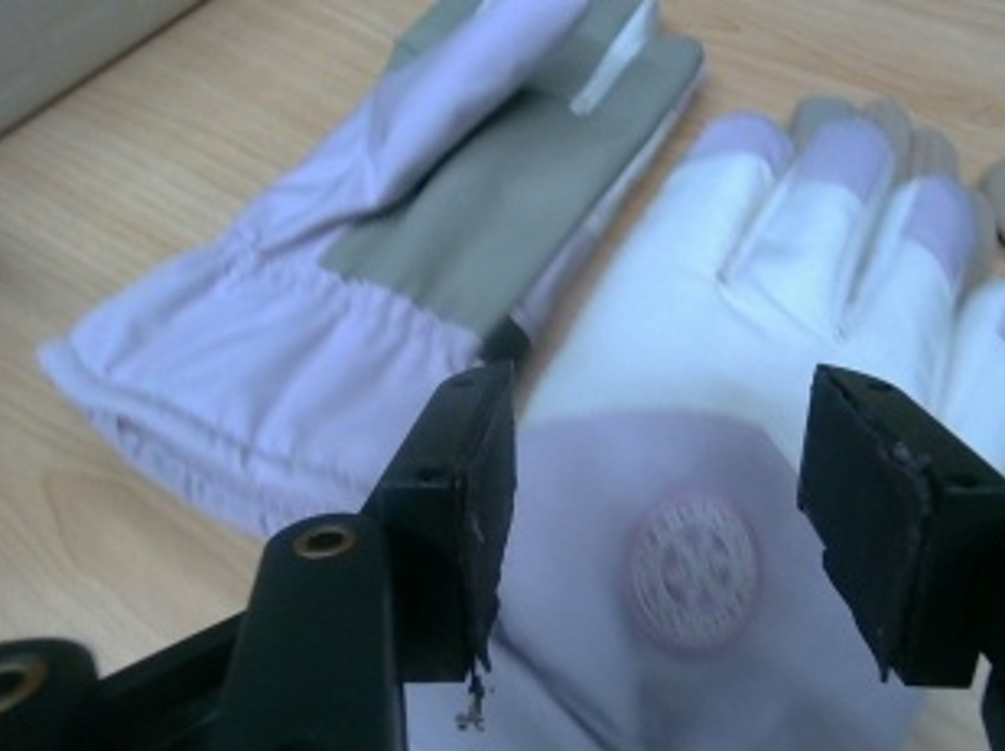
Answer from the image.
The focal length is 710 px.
lens-to-glove at 255,368 distance: 6.8 inches.
measured depth of the round stitched badge: 5.5 inches.
gripper opening for the round stitched badge: 1.0 inches.
